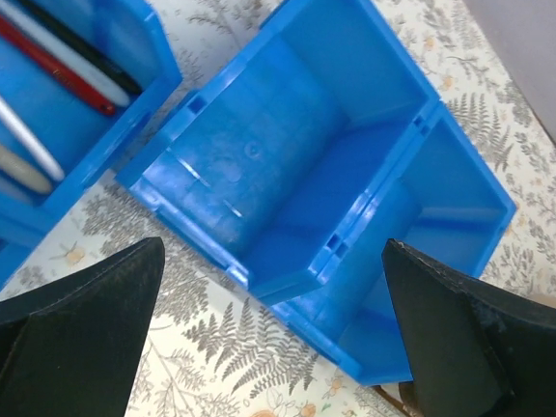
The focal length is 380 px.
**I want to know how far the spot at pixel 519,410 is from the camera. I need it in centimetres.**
Roughly 7.1 centimetres.

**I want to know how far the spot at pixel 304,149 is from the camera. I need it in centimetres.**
Roughly 40.5 centimetres.

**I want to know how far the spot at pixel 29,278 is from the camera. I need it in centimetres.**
Roughly 30.0 centimetres.

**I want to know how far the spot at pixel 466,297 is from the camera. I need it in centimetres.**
Roughly 8.8 centimetres.

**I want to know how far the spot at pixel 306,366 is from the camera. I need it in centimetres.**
Roughly 41.4 centimetres.

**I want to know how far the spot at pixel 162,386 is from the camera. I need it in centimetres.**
Roughly 34.8 centimetres.

